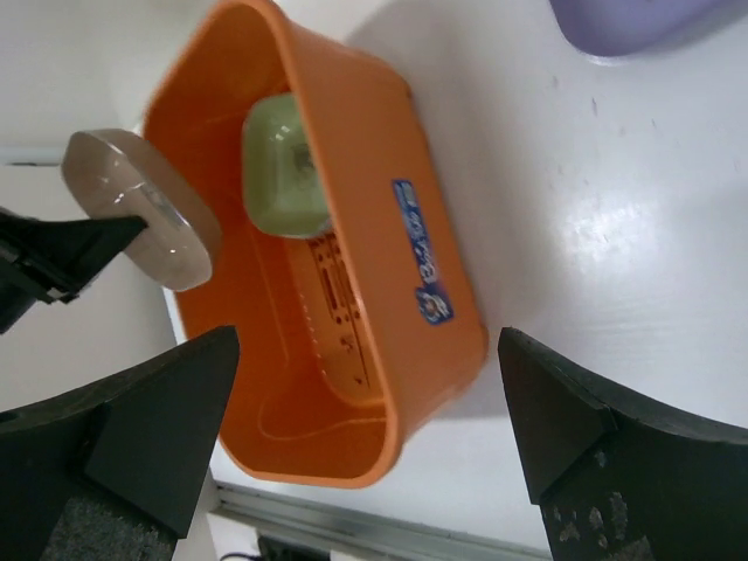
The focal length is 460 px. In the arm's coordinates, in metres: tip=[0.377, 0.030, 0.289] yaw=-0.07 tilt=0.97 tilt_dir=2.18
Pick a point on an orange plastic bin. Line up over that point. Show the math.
Orange plastic bin: pixel (378, 367)
Where the gripper would land: (619, 256)
Gap right in the image ~ -0.090 m
Gap up in the image ~ -0.063 m
Image right, in the arm's axes = (cos(yaw), sin(yaw)) = (cos(-0.07), sin(-0.07)) = (0.998, -0.070)
Image up, in the arm's axes = (-sin(yaw), cos(yaw)) = (0.070, 0.998)
Move = gap right * image right + gap up * image up = -0.090 * (0.998, -0.070) + (-0.063) * (0.070, 0.998) = (-0.094, -0.057) m
Target = tip + move = (0.377, 0.030) + (-0.094, -0.057) = (0.283, -0.027) m
Length of the move = sqrt((-0.094)**2 + (-0.057)**2) = 0.110 m
Lined up before the move (within 0.02 m)? 0.110 >= 0.02, so no
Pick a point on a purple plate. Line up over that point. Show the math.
Purple plate: pixel (603, 28)
Where the gripper would land: (619, 256)
Gap right in the image ~ -0.019 m
Gap up in the image ~ 0.160 m
Image right, in the arm's axes = (cos(yaw), sin(yaw)) = (cos(-0.07), sin(-0.07)) = (0.998, -0.070)
Image up, in the arm's axes = (-sin(yaw), cos(yaw)) = (0.070, 0.998)
Move = gap right * image right + gap up * image up = -0.019 * (0.998, -0.070) + 0.160 * (0.070, 0.998) = (-0.008, 0.161) m
Target = tip + move = (0.377, 0.030) + (-0.008, 0.161) = (0.369, 0.191) m
Length of the move = sqrt((-0.008)**2 + 0.161**2) = 0.161 m
Lined up before the move (within 0.02 m)? 0.161 >= 0.02, so no
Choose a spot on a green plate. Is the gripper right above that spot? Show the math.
Green plate: pixel (284, 198)
Where the gripper would land: (619, 256)
Gap right in the image ~ -0.333 m
Gap up in the image ~ 0.041 m
Image right, in the arm's axes = (cos(yaw), sin(yaw)) = (cos(-0.07), sin(-0.07)) = (0.998, -0.070)
Image up, in the arm's axes = (-sin(yaw), cos(yaw)) = (0.070, 0.998)
Move = gap right * image right + gap up * image up = -0.333 * (0.998, -0.070) + 0.041 * (0.070, 0.998) = (-0.329, 0.064) m
Target = tip + move = (0.377, 0.030) + (-0.329, 0.064) = (0.048, 0.094) m
Length of the move = sqrt((-0.329)**2 + 0.064**2) = 0.335 m
Lined up (within 0.02 m)? 0.335 >= 0.02, so no
